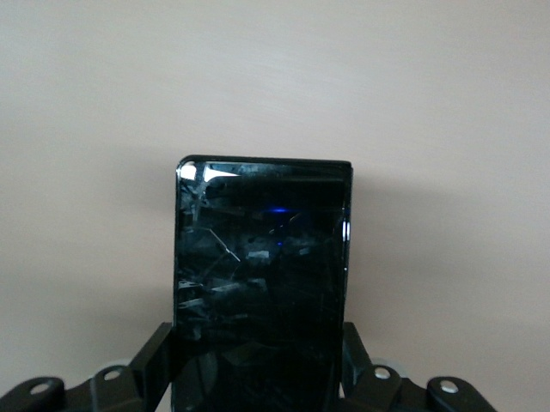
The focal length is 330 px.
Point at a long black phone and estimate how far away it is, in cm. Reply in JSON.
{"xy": [262, 223], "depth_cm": 12.8}
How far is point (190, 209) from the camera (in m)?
0.127
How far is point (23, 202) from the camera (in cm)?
20.9
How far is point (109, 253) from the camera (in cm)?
21.3
